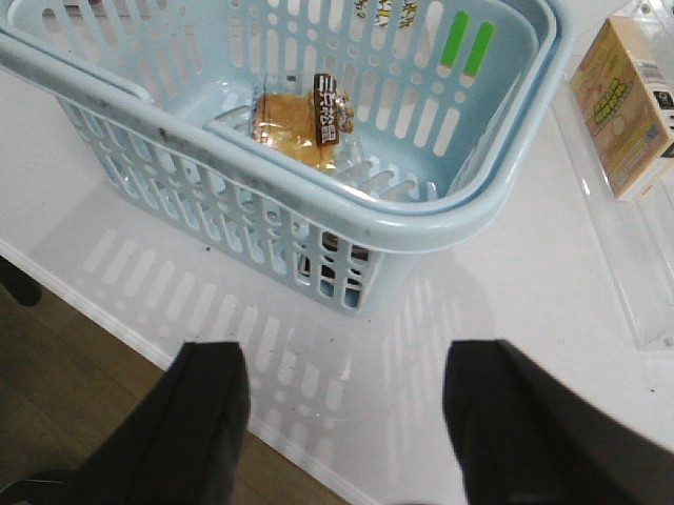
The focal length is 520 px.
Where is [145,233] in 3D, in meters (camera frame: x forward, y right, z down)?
(0.425, -0.153, -0.006)

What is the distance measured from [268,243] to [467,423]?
26.3 cm

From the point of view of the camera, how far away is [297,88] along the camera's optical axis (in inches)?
18.34

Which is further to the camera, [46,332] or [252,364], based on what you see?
[46,332]

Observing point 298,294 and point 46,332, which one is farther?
point 46,332

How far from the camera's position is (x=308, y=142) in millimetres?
422

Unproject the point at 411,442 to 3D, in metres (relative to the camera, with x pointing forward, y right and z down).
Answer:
(0.355, 0.053, 0.138)

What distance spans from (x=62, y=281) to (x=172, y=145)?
0.690 ft

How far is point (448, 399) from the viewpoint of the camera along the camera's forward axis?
113 millimetres

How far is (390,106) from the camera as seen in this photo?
1.518 feet

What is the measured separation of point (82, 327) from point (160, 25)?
90.7 centimetres

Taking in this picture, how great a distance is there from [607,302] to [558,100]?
0.231 m

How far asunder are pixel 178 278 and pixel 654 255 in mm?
402

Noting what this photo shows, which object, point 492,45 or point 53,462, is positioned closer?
point 492,45

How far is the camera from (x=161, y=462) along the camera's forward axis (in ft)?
0.256

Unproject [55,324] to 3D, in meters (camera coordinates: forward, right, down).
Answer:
(1.142, -0.608, 0.184)

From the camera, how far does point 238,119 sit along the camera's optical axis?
19.41 inches

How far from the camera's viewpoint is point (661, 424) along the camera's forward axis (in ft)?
1.229

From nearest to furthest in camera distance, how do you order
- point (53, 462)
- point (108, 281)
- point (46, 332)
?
point (108, 281) → point (53, 462) → point (46, 332)

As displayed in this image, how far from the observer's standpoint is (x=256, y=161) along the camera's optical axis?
236 millimetres

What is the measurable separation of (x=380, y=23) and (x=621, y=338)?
30.7 cm

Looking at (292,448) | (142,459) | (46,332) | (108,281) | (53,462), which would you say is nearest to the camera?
(142,459)

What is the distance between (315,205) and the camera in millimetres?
232
